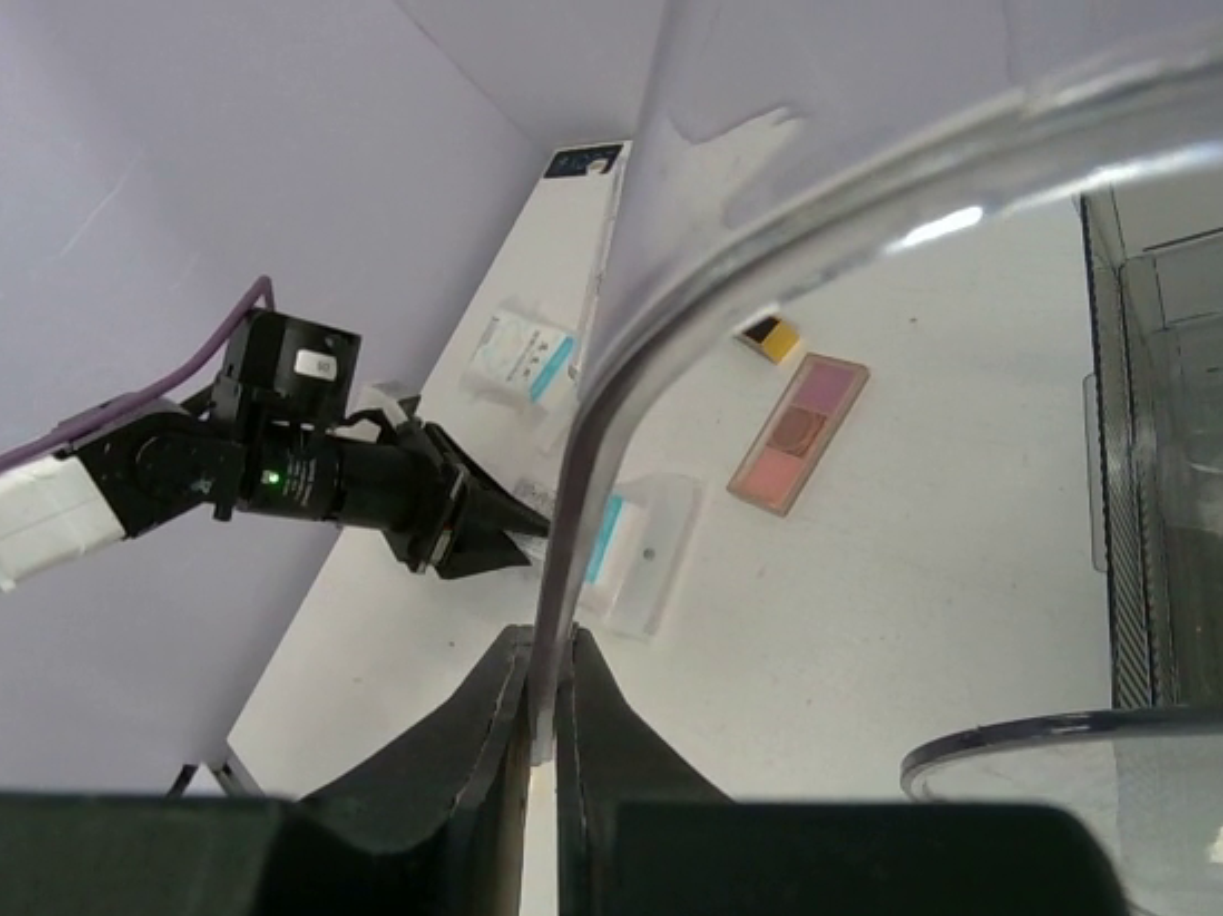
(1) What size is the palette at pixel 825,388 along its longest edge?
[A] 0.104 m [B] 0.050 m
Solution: A
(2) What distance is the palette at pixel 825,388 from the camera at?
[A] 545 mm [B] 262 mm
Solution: A
